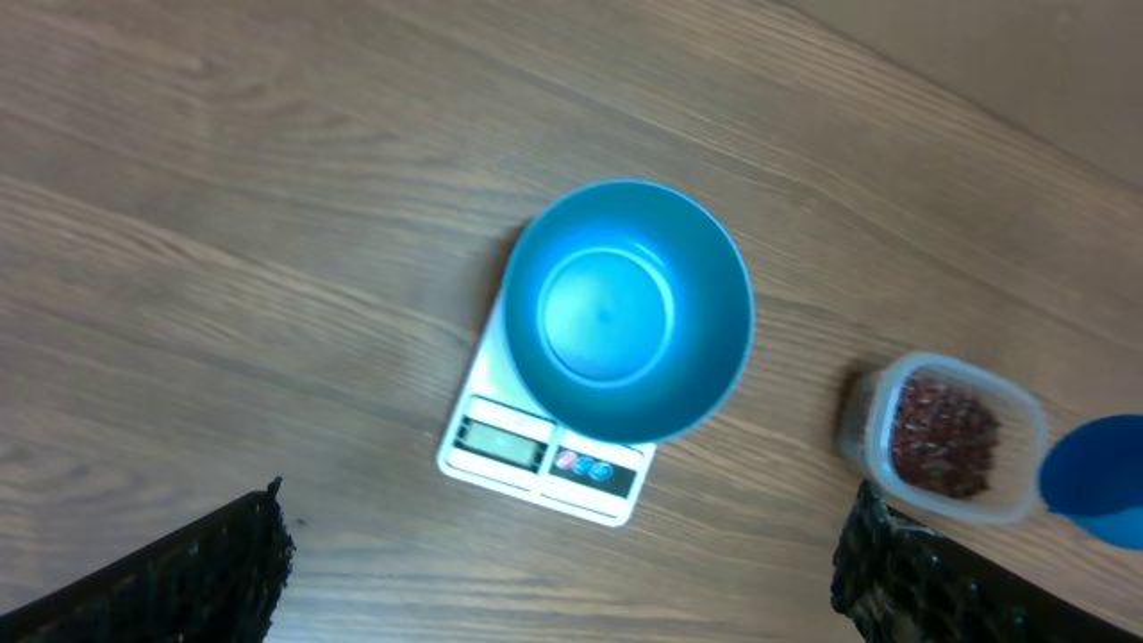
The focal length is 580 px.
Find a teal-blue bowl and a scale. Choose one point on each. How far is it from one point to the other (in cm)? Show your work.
Teal-blue bowl: pixel (629, 293), depth ≈ 43.9 cm
Scale: pixel (509, 452), depth ≈ 42.8 cm
Offset in the image plane ≈ 14.7 cm
Depth offset = 43.9 - 42.8 = 1.1 cm
Distance = sqrt(offset in the image plane^2 + depth offset^2) = sqrt(14.7^2 + 1.1^2) = 14.7 cm
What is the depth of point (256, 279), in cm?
40.6
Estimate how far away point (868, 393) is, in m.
0.478
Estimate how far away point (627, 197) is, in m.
0.386
